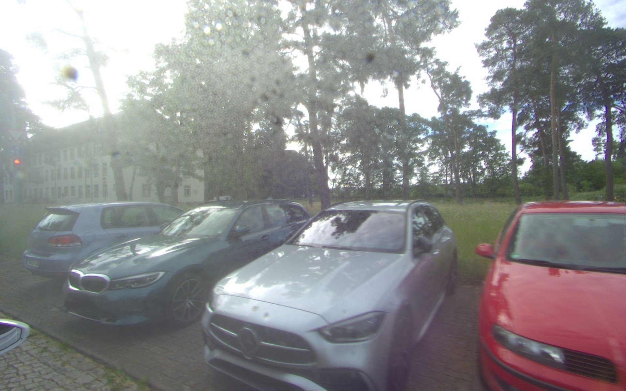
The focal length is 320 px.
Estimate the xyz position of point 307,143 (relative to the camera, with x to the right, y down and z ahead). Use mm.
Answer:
(-188, -1745, 10002)

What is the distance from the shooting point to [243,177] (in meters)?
24.9

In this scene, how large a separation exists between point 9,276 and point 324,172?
9.08 m

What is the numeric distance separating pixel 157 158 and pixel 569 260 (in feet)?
102

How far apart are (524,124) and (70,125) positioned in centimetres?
5161

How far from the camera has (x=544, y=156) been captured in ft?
136

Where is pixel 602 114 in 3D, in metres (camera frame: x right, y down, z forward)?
(29.66, -8.58, 32.81)

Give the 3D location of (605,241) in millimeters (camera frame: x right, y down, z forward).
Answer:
(3702, 486, 4061)

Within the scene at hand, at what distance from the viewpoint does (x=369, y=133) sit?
12715 millimetres

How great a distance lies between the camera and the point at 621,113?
35940 mm

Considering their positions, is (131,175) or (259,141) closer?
(259,141)

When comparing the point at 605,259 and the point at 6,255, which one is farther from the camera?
the point at 6,255

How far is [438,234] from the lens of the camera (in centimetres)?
441

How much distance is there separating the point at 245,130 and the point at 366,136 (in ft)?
17.7

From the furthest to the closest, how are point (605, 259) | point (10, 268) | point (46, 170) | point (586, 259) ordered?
point (46, 170) → point (10, 268) → point (586, 259) → point (605, 259)

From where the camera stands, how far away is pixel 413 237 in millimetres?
3420

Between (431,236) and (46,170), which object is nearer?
(431,236)

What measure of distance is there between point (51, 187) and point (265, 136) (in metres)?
68.1

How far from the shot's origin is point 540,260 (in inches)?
147

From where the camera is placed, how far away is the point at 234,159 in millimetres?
25386

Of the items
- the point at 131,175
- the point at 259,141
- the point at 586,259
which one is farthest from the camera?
the point at 131,175

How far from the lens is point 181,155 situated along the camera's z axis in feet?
91.1

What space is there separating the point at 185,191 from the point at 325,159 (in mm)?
55299
